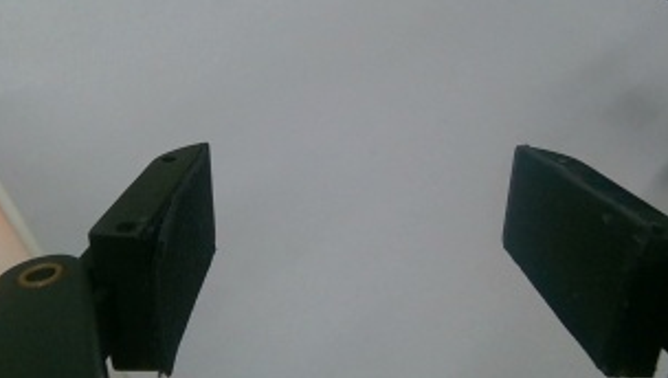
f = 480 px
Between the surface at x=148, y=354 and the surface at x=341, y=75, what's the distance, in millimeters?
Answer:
270 millimeters
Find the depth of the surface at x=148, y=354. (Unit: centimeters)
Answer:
7.3 centimeters
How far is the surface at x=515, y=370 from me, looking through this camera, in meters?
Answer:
0.238 meters
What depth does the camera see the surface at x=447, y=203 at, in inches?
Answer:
11.1 inches
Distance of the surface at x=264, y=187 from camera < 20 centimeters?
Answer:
no
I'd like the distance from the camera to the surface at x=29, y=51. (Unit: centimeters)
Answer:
27.4 centimeters
